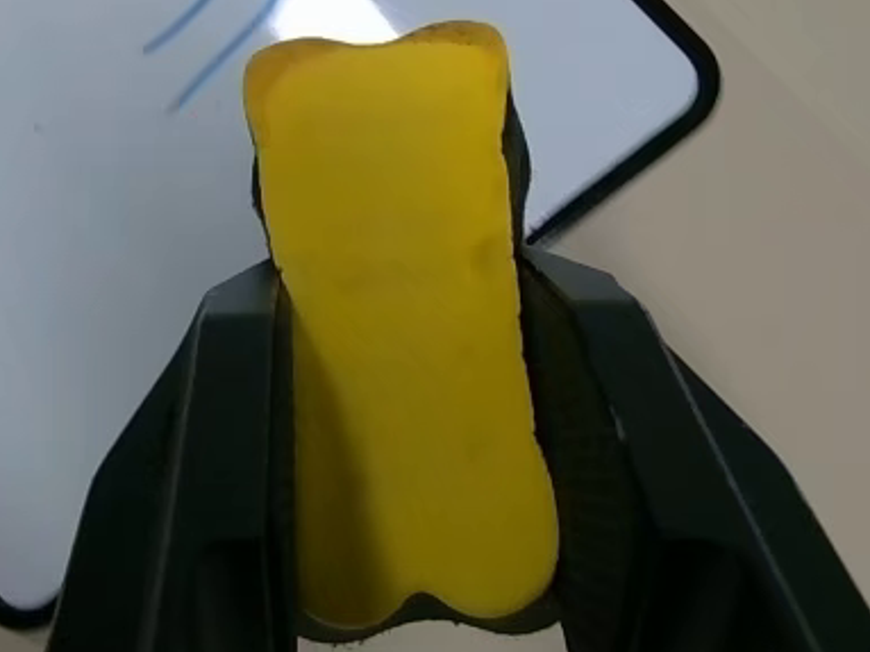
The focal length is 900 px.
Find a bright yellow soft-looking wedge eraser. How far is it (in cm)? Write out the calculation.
Position in the image: (423, 487)
Endpoints: (373, 47), (431, 596)
Size in the image = sqrt((431 - 373)**2 + (596 - 47)**2) = 552 px
True size ~ 5.3 cm
Distance from the camera = focal length * true size / size in the image = 900 * 5.3 / 552 = 8.6 cm
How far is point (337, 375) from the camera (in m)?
0.083
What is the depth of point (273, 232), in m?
0.088
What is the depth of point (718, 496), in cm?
6.4
